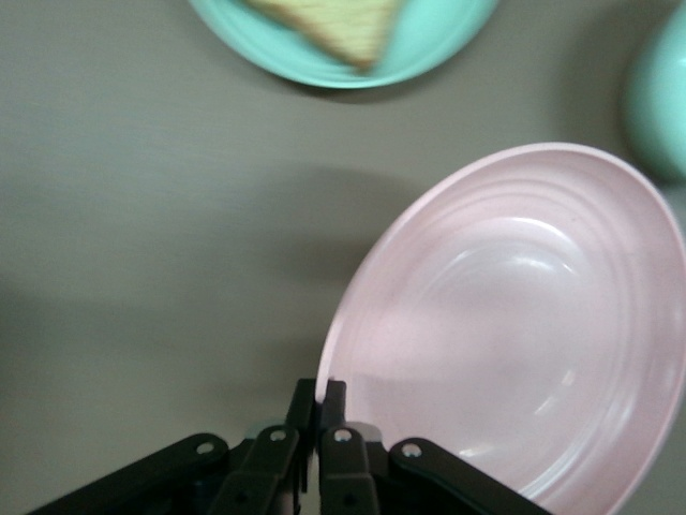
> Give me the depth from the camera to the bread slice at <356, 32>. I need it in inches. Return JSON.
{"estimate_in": 9.3}
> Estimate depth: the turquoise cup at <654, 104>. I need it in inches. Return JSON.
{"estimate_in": 9.5}
